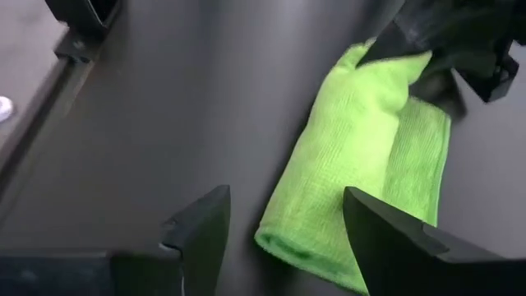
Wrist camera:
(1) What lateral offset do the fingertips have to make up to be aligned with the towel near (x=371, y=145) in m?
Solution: Right 0.045 m
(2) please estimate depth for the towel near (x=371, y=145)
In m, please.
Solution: About 0.137 m
